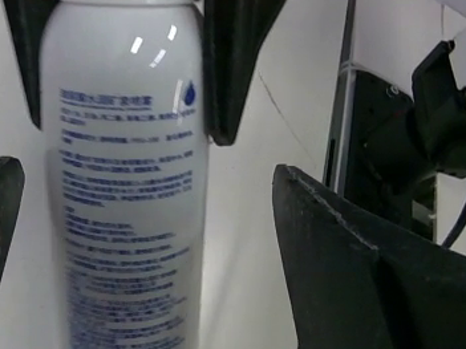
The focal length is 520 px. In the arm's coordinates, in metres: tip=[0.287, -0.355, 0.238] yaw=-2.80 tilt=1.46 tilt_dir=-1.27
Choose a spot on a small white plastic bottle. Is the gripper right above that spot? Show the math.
Small white plastic bottle: pixel (121, 59)
Where the gripper would land: (143, 175)
Gap right in the picture: about -0.020 m
Gap up in the picture: about 0.005 m
Picture right, in the arm's axes = (cos(yaw), sin(yaw)) = (cos(-2.80), sin(-2.80)) = (-0.942, -0.335)
Picture up, in the arm's axes = (-sin(yaw), cos(yaw)) = (0.335, -0.942)
Move = gap right * picture right + gap up * picture up = -0.020 * (-0.942, -0.335) + 0.005 * (0.335, -0.942) = (0.021, 0.002) m
Target = tip + move = (0.287, -0.355) + (0.021, 0.002) = (0.308, -0.353) m
Length of the move = sqrt(0.021^2 + 0.002^2) = 0.021 m
Lined up (within 0.02 m)? 0.021 >= 0.02, so no
